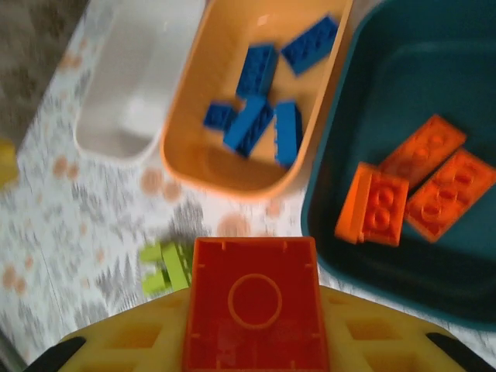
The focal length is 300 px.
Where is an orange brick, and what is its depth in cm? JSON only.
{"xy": [373, 211], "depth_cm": 23.0}
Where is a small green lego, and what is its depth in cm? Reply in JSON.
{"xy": [157, 282], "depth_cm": 32.8}
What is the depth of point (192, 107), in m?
0.351
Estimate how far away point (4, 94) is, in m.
0.595
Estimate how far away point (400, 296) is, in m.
0.202
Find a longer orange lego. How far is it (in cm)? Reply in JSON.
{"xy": [466, 177], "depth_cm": 22.2}
